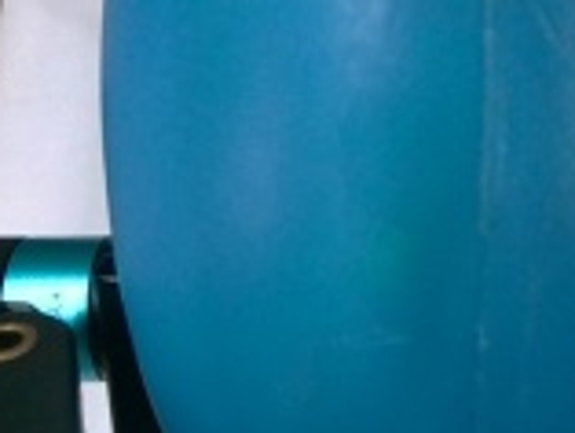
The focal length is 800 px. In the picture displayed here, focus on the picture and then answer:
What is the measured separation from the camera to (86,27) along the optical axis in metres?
0.399

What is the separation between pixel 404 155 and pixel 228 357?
0.021m

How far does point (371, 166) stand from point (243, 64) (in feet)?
0.037

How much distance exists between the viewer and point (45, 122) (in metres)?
0.383

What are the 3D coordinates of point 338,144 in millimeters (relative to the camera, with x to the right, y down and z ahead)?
(3, -5, 53)

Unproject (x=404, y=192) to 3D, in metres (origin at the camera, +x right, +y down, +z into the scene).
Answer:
(0.008, -0.002, 0.053)

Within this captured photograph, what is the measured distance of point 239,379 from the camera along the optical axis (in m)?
0.062

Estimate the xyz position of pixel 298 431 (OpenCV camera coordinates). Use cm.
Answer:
(0.1, 1.6, 6.2)

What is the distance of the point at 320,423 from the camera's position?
61mm

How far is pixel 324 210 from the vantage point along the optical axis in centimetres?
5.5

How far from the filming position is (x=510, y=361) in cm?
5.7

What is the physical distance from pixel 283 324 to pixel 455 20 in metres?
0.025

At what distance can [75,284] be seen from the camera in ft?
0.267

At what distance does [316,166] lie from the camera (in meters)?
0.054

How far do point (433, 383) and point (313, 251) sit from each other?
13 mm

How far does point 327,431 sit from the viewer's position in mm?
61
